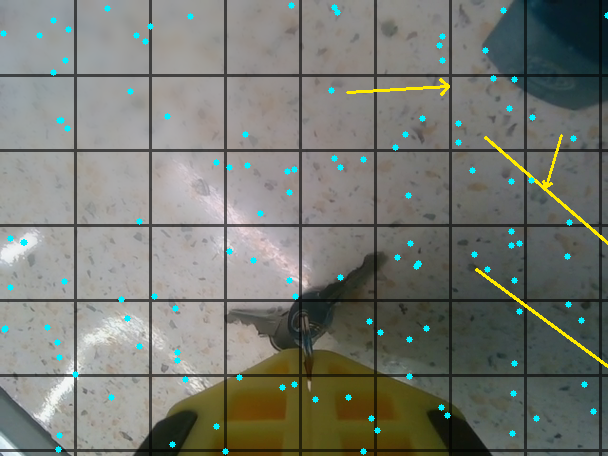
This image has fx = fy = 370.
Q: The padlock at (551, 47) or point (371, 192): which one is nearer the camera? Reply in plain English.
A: Checking the padlock at (551, 47) against point (371, 192), the one with less depth is the padlock at (551, 47).
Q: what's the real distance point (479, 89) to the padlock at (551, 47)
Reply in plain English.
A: As the crow flies, point (479, 89) to the padlock at (551, 47) is 17 mm.
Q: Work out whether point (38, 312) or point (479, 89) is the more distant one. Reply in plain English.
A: Between point (38, 312) and point (479, 89), the object deeper in the scene is point (38, 312).
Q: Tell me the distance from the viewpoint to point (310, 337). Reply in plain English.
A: Along the camera's viewing axis, point (310, 337) is 94 mm out.
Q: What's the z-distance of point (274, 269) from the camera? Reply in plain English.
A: In camera coordinates, point (274, 269) has a depth of 104 mm.
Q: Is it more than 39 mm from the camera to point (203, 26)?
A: Yes
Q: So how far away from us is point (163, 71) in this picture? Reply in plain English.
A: The z-distance from the camera to point (163, 71) is 101 mm.
